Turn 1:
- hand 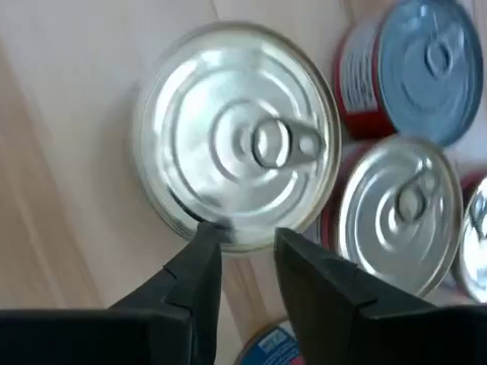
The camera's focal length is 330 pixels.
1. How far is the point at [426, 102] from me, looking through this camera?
The point at [426, 102] sits about 0.178 metres away.
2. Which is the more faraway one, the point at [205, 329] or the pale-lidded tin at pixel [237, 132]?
The pale-lidded tin at pixel [237, 132] sits farther back.
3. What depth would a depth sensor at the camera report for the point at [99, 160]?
Roughly 0.137 metres.
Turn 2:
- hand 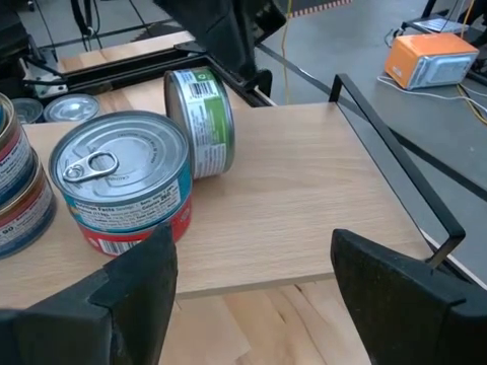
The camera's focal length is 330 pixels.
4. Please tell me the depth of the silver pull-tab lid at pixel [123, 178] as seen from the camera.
The depth is 0.189 metres.
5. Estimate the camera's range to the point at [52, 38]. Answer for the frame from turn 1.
Around 0.126 metres.
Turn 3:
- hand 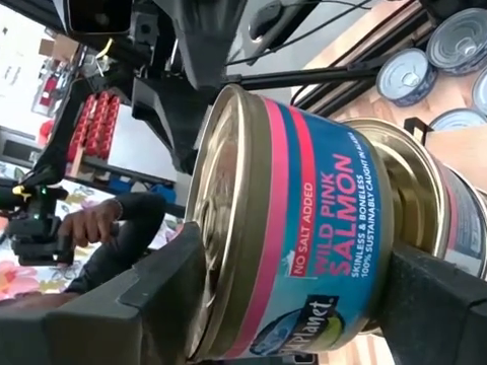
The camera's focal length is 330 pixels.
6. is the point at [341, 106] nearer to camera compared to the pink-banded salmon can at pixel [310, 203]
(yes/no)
no
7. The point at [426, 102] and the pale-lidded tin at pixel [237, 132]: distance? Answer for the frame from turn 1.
Close to 0.112 metres.
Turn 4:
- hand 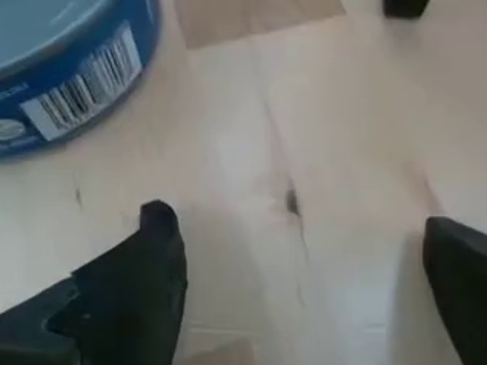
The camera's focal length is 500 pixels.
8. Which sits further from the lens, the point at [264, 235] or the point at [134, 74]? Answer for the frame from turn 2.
The point at [134, 74], it's more distant.
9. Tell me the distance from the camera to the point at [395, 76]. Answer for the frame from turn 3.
Somewhere near 0.516 metres.
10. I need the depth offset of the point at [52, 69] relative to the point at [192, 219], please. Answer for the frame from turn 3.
The point at [52, 69] sits 3.842 metres further back.
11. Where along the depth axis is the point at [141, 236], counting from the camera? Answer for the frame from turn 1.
The depth is 0.147 metres.
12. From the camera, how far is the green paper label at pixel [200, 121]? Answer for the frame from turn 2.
It's roughly 0.225 metres from the lens.
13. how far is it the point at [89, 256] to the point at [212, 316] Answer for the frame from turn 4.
Straight line: 0.029 metres.
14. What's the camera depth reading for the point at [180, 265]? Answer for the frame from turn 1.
The point at [180, 265] sits about 0.076 metres away.
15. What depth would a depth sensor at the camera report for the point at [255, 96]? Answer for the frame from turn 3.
The depth is 0.093 metres.
